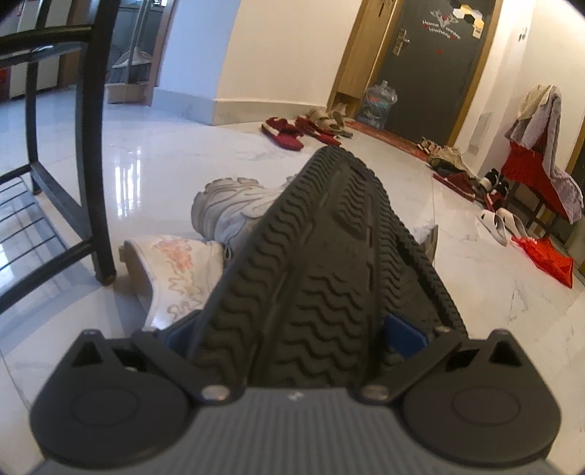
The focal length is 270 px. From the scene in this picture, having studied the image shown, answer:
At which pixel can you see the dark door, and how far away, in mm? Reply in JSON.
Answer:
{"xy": [431, 69], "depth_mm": 1774}

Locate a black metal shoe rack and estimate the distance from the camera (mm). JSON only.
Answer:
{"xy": [87, 146], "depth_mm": 164}

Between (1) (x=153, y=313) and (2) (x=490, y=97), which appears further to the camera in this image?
(2) (x=490, y=97)

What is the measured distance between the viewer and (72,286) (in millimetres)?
220

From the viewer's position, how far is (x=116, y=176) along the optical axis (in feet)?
1.402

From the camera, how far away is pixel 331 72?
1334 millimetres

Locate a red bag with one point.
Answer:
[546,261]

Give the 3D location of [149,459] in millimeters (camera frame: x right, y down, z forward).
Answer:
(-27, 40, 34)

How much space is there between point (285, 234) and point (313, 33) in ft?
4.266

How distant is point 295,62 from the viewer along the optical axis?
1008mm

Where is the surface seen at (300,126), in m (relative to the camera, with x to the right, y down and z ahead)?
(0.027, -0.508, 1.049)

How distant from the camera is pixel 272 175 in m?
0.591

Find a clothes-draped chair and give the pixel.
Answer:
[537, 146]

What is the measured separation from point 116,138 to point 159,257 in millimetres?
611

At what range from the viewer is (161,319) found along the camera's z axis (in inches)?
5.97

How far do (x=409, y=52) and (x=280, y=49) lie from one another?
1721 mm

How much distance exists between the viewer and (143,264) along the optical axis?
19.4 centimetres

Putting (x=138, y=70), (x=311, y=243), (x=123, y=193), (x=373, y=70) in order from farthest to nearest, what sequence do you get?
(x=373, y=70) → (x=138, y=70) → (x=123, y=193) → (x=311, y=243)

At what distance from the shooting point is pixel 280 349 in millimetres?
105

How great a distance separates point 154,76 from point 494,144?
1.762 meters

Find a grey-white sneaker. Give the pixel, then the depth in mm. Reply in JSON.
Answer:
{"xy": [226, 205], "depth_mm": 290}

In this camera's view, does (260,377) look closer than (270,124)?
Yes
